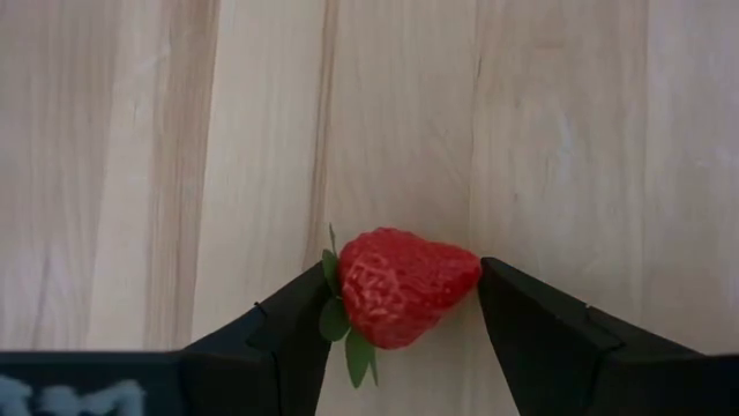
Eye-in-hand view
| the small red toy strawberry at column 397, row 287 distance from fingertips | 2.0 centimeters |
